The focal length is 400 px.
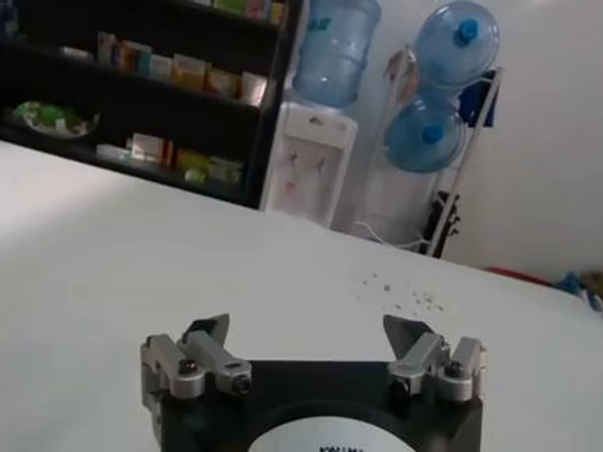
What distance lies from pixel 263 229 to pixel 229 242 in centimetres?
8.3

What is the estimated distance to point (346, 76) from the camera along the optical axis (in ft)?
4.996

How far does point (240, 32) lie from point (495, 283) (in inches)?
61.57

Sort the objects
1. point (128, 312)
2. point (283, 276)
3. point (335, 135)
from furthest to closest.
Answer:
1. point (335, 135)
2. point (283, 276)
3. point (128, 312)

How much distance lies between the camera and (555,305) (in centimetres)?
61.1

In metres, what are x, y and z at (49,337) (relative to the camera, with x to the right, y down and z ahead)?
(-0.199, 0.088, 0.308)

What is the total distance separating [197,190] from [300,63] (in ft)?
2.273

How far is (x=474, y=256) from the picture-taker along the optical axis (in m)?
2.061

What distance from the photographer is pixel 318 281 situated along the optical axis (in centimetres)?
50.0

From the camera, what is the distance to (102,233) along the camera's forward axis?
475 mm

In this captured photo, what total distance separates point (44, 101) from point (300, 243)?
6.365 ft

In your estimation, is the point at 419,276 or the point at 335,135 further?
the point at 335,135

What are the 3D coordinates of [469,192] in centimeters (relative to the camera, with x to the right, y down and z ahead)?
(80.2, -16.1, 194.6)

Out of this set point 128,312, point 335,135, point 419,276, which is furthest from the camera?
point 335,135

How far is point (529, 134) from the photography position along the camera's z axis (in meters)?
1.832

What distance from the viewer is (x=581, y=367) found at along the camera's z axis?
1.522 ft

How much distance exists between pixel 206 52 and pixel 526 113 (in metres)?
1.447

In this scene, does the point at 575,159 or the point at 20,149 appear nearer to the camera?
the point at 20,149

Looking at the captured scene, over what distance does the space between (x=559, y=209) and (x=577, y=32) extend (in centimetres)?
76.8

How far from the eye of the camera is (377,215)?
2020 mm

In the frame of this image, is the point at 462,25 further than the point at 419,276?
Yes

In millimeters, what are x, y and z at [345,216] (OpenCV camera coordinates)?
(218, -45, 2023)

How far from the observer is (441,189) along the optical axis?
1919mm
